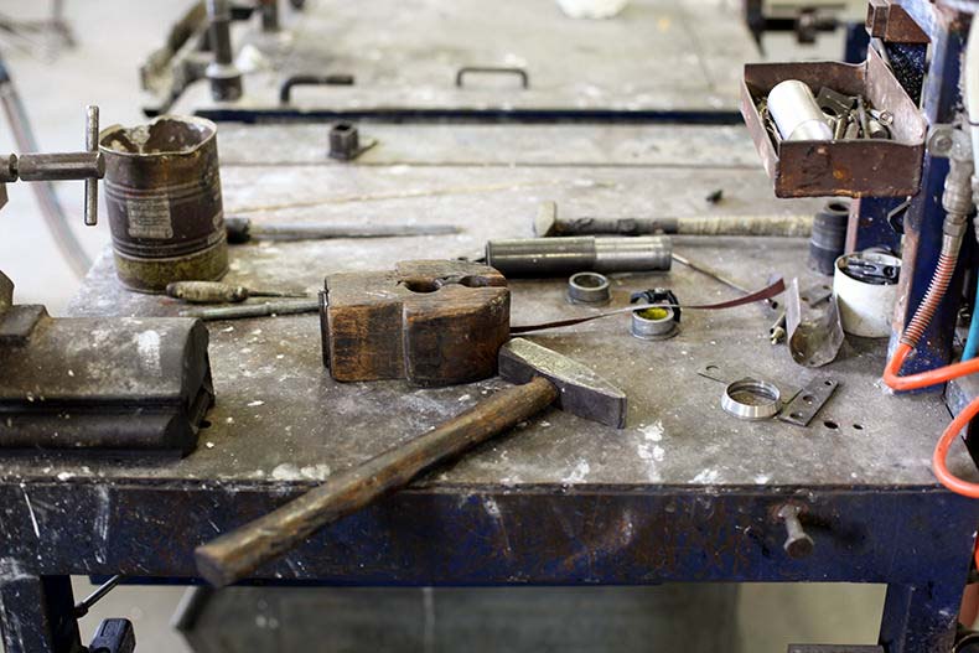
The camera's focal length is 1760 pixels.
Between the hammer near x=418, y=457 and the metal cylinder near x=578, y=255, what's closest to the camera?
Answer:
The hammer
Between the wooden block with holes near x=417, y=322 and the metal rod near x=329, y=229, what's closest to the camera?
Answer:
The wooden block with holes
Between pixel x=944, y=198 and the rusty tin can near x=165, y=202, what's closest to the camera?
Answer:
Pixel x=944, y=198
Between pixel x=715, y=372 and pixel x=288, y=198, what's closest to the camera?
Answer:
Pixel x=715, y=372
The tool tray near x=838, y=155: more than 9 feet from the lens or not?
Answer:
No
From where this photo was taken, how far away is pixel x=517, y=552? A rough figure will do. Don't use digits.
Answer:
Four feet
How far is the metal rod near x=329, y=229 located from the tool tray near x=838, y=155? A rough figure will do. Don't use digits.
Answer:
Two feet
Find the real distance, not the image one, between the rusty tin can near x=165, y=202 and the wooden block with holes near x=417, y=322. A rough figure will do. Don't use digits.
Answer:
One foot
